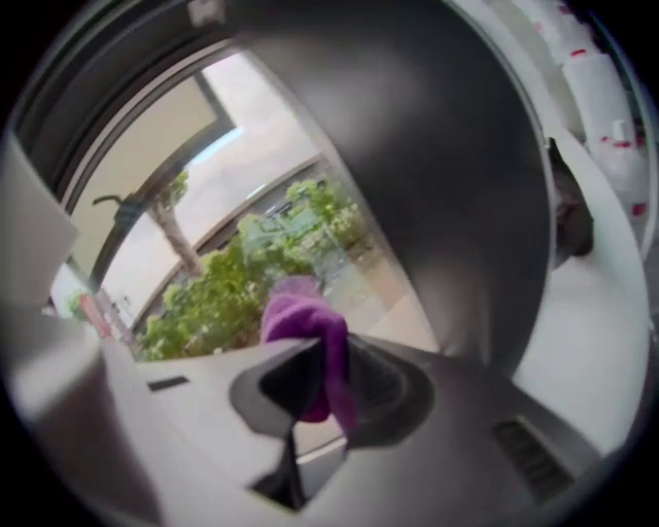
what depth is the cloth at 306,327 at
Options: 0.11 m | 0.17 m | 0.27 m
0.11 m
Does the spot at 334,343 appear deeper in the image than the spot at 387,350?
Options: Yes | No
Yes
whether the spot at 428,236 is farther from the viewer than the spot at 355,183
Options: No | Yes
No
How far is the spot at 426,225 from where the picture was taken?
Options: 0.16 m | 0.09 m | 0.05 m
0.09 m
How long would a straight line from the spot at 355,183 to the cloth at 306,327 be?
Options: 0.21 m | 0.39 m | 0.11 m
0.11 m
